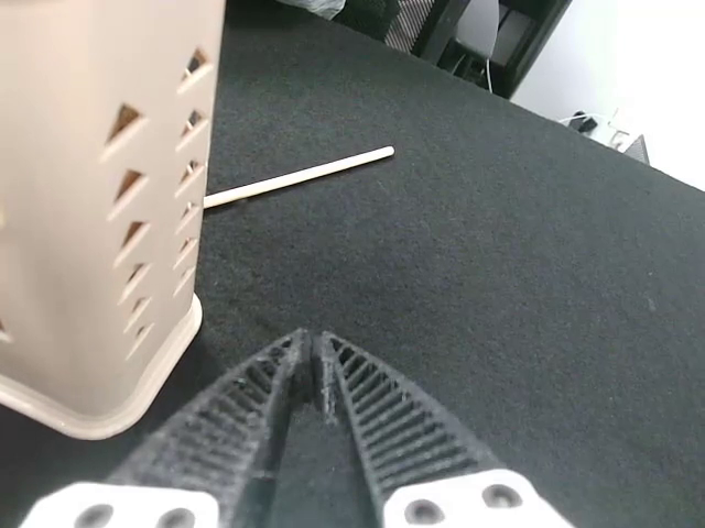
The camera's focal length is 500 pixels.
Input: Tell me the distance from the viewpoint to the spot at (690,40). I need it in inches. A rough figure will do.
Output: 46 in
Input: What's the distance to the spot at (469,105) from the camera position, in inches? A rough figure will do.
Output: 15 in
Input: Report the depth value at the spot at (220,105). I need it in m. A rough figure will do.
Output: 0.30 m
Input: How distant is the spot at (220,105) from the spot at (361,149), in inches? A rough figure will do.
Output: 4 in
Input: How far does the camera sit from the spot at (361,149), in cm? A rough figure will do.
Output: 31 cm
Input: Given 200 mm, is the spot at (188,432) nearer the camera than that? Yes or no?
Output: yes
